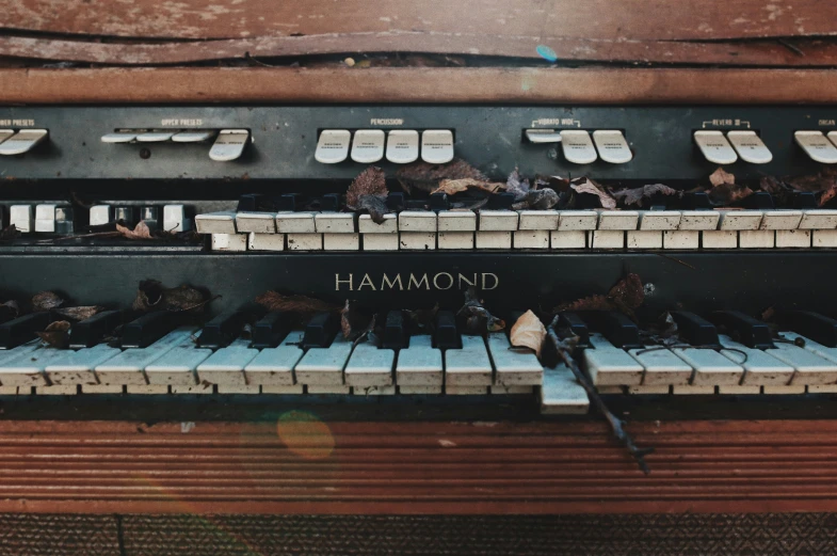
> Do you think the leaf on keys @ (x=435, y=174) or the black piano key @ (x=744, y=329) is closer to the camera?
The black piano key
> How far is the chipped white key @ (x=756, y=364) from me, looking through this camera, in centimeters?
About 27.4 centimeters
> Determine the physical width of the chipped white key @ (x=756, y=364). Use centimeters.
About 1.8 centimeters
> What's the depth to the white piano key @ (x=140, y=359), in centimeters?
About 28.8 centimeters
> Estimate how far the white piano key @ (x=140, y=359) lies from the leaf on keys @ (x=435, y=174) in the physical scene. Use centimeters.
About 20.3 centimeters
